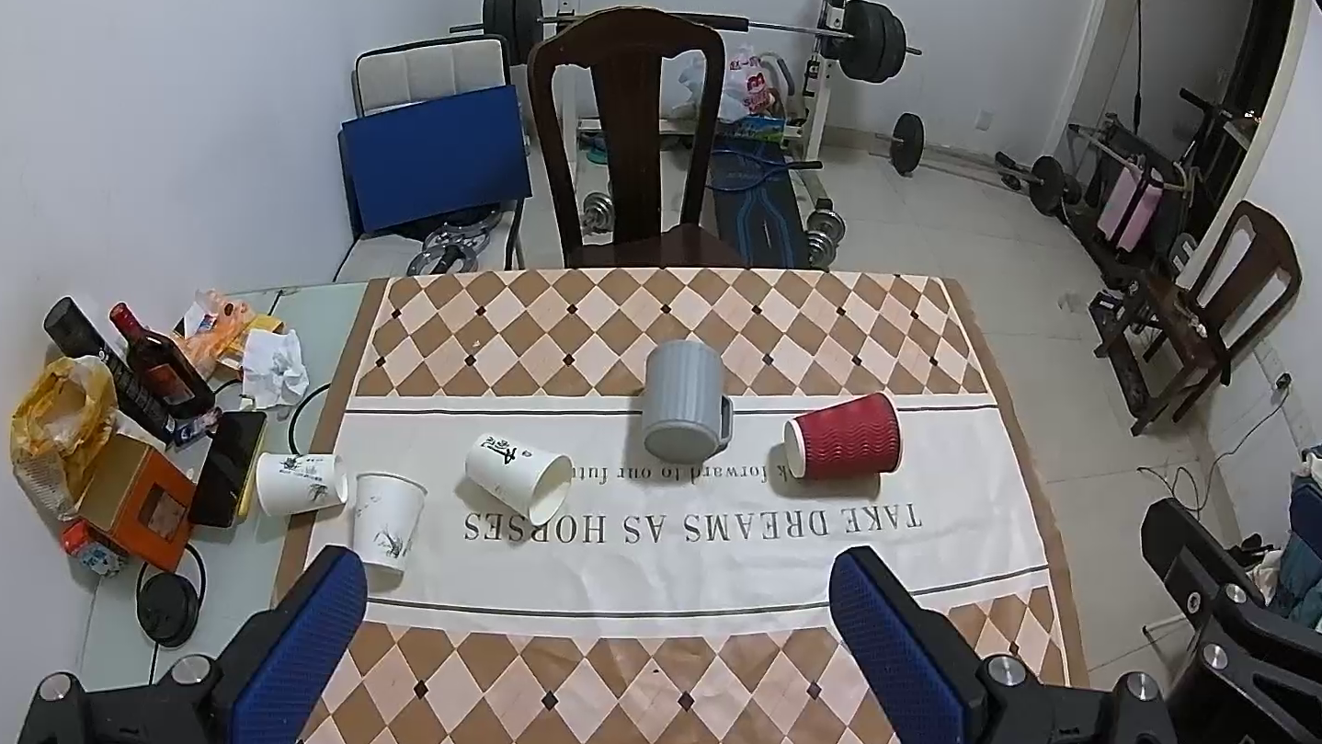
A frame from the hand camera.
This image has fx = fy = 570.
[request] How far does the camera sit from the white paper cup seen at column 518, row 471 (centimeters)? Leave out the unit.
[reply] 51
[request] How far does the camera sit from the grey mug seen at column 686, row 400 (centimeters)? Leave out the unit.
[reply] 54
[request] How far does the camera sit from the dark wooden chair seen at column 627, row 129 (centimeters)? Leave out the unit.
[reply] 110
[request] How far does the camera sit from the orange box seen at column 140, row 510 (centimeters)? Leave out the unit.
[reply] 45
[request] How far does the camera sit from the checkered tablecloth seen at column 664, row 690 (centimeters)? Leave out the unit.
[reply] 44
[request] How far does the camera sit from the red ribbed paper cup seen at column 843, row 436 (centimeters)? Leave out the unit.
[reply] 51
